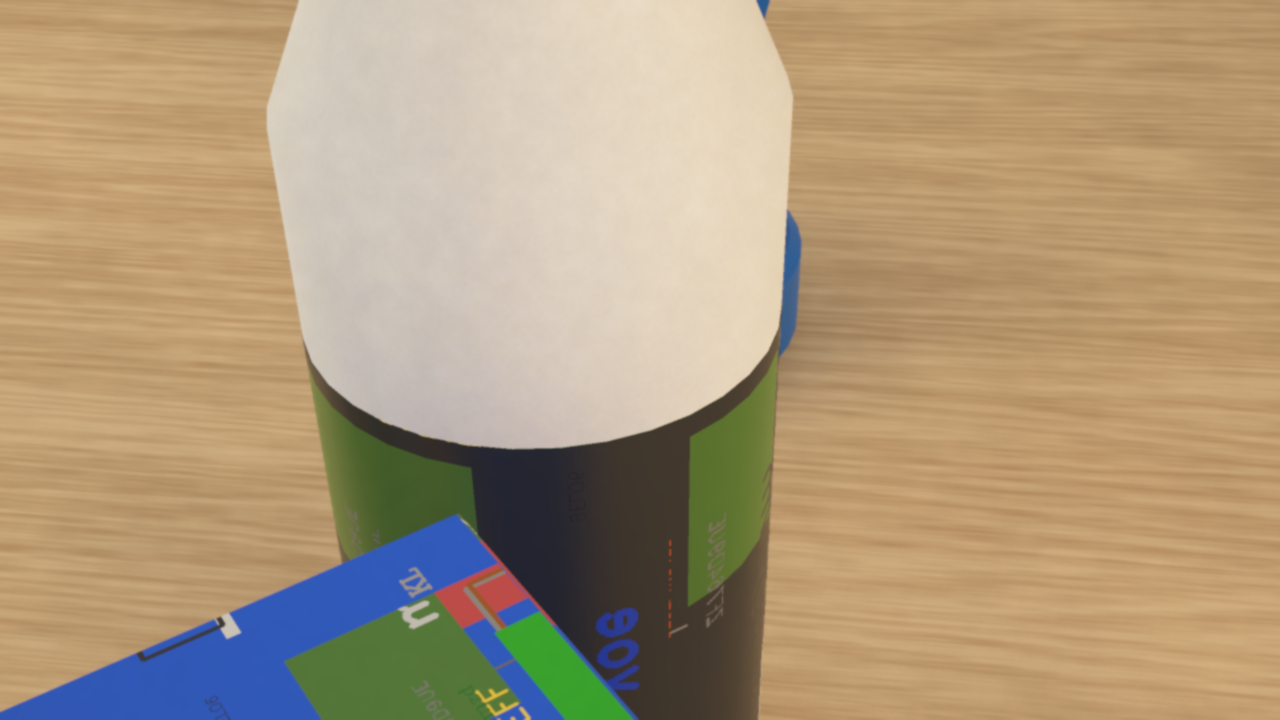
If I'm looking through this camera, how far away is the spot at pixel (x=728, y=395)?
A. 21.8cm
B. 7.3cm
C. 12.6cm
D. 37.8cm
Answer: A. 21.8cm
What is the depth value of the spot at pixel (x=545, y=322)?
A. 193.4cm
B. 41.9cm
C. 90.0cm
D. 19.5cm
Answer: D. 19.5cm
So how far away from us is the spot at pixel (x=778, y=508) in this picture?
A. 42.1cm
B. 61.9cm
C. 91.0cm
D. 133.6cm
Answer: A. 42.1cm
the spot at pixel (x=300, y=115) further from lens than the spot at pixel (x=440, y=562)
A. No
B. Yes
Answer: B. Yes
